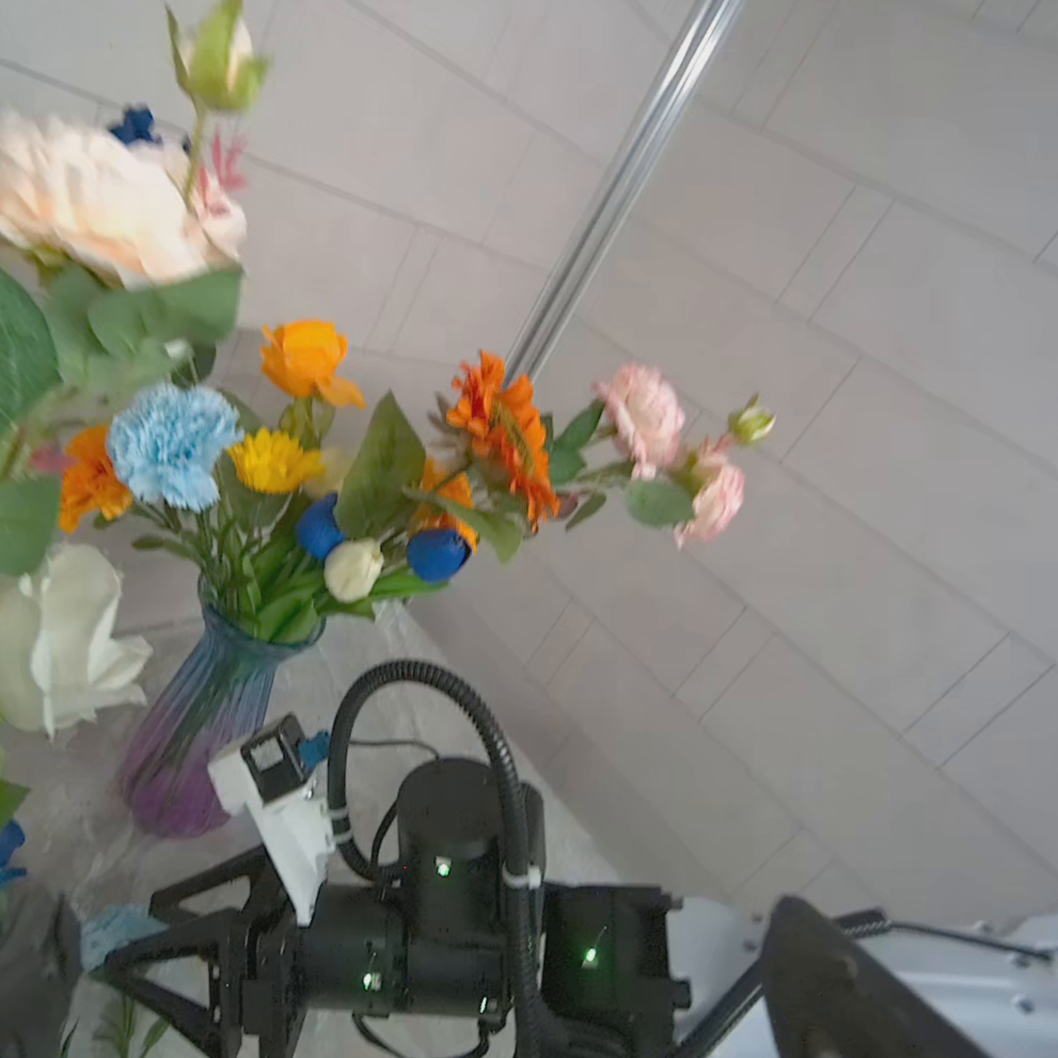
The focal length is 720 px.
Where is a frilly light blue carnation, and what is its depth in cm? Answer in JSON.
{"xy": [172, 433], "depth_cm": 37.6}
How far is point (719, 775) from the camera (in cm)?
82.3
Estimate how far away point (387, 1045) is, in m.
0.528
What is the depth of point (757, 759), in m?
0.794
